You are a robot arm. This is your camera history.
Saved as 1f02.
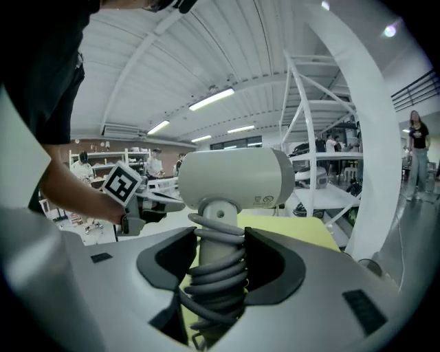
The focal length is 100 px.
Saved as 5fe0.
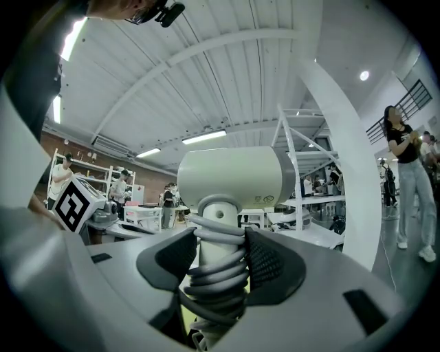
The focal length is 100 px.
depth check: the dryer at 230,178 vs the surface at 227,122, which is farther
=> the surface at 227,122
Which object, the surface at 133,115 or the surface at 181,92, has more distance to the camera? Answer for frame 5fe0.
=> the surface at 133,115
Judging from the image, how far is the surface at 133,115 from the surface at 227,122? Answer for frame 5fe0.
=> about 2.31 metres
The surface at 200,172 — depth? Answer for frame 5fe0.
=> about 0.10 metres
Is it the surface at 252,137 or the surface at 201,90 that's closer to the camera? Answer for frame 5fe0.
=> the surface at 201,90
